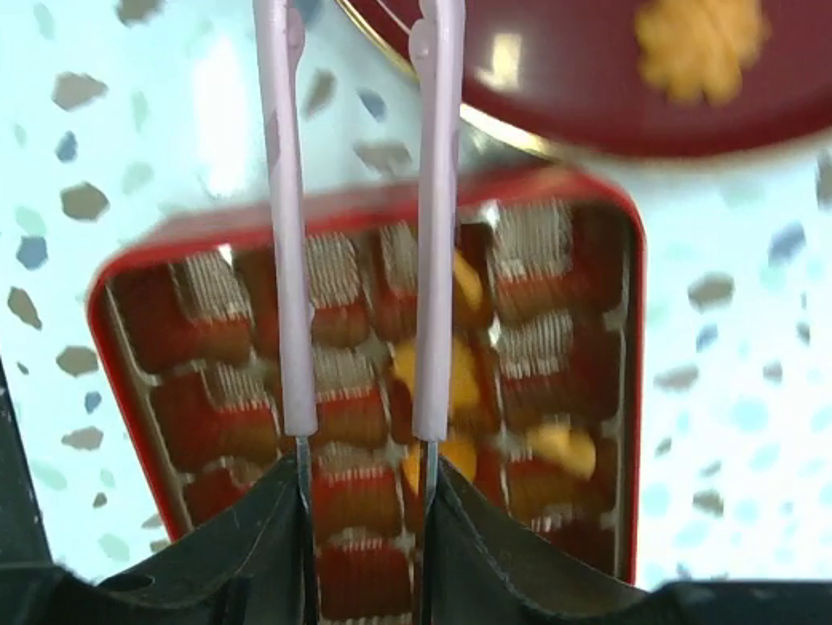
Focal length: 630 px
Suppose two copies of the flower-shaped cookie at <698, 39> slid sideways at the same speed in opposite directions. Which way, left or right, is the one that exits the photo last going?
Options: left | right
left
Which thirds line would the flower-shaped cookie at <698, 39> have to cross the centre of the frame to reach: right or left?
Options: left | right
left
